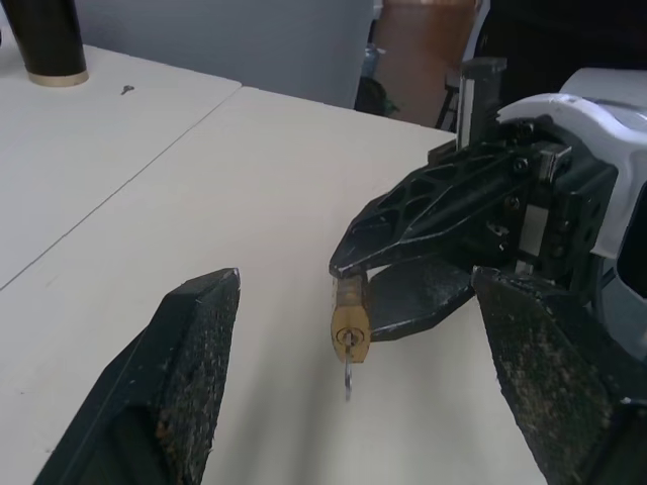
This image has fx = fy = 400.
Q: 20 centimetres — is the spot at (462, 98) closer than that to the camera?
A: yes
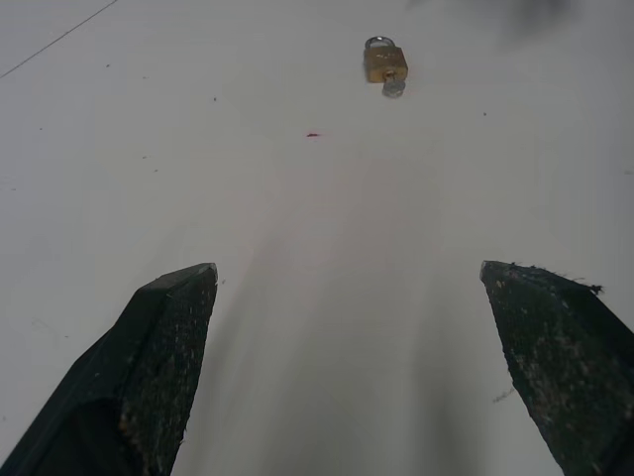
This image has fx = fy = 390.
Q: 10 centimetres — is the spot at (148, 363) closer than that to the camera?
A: yes
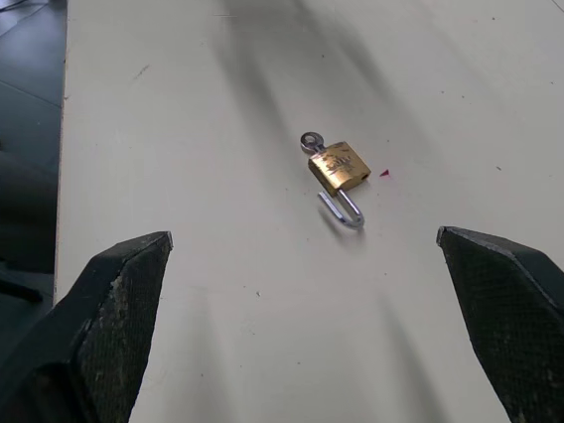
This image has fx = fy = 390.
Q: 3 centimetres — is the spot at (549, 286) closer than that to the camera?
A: no
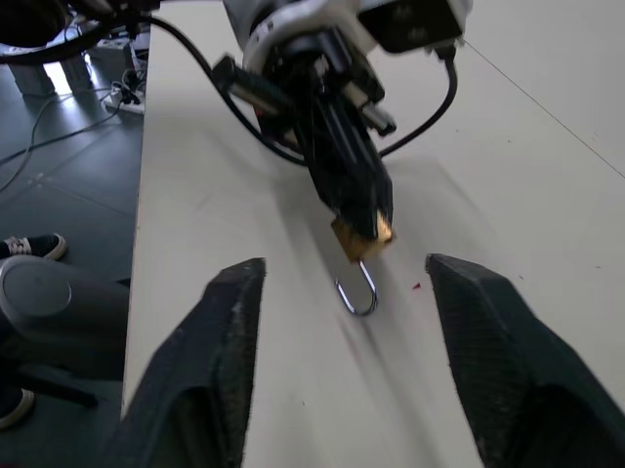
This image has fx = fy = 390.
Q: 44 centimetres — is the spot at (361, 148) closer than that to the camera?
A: yes
